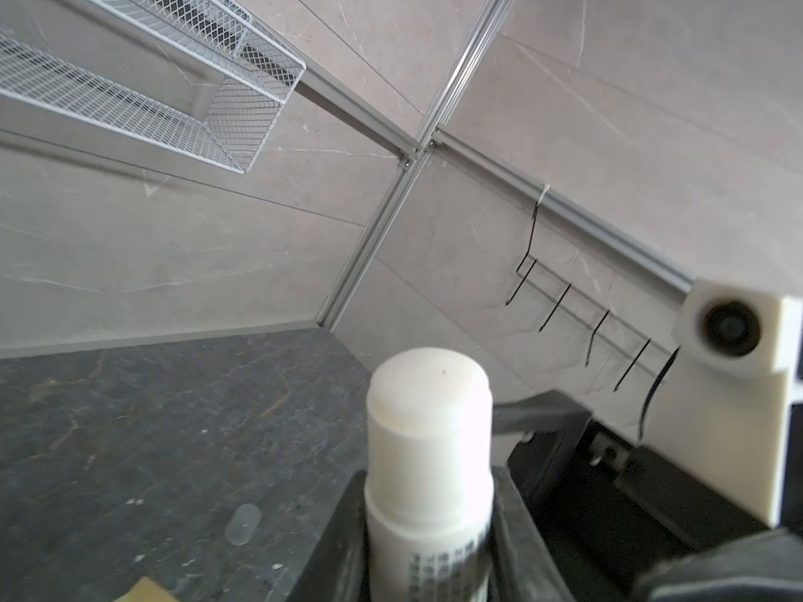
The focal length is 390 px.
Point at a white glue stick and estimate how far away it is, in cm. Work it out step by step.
Location: (429, 402)
Edges: (364, 494), (492, 494)
Size in pixels = 492 − 364 = 128 px
Real size ≈ 2.3 cm
Depth = focal length × real size ÷ size in pixels = 390 × 2.3 ÷ 128 = 7.0 cm
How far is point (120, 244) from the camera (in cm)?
47.9
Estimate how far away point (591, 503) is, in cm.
16.8
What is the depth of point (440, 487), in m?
0.06
